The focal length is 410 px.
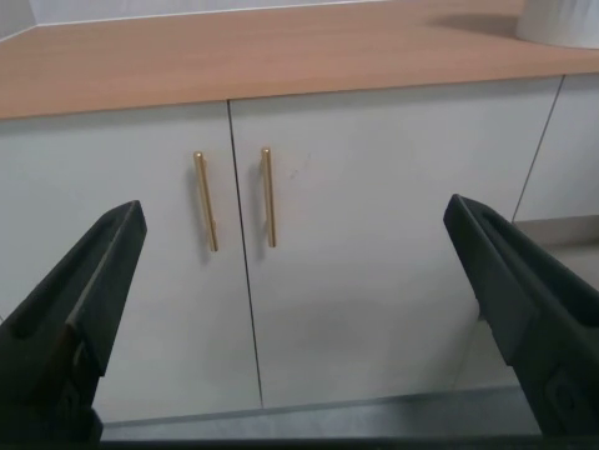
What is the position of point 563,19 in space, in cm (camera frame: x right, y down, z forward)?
(29.5, -23.1, 48.3)

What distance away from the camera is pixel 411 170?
524mm

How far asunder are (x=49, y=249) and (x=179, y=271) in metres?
0.17

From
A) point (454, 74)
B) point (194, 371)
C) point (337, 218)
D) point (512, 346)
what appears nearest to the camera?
point (512, 346)

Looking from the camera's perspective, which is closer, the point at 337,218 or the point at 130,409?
the point at 337,218

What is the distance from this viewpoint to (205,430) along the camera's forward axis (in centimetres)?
85.8

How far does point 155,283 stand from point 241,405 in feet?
1.20

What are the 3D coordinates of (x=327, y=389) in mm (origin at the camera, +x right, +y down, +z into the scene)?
(53, 319, 797)

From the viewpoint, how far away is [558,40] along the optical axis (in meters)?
0.50

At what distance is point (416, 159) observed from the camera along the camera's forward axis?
1.691 ft

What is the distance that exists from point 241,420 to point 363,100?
2.380 ft

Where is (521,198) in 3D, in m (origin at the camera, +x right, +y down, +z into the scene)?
(0.299, -0.037, 0.578)

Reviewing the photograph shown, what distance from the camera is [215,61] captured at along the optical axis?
0.51 meters

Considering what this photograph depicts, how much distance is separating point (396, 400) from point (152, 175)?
0.74 metres

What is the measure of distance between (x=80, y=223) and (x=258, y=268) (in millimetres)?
244

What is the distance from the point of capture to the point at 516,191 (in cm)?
57.0

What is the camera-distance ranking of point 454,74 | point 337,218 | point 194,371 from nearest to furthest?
point 454,74 → point 337,218 → point 194,371

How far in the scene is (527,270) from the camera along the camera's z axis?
9.7 centimetres

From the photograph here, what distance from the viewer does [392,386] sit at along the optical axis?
81.9cm

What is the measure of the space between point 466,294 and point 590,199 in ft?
0.71

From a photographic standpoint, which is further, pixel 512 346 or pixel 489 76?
pixel 489 76

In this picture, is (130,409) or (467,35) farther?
(130,409)

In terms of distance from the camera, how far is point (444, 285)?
66.2 centimetres
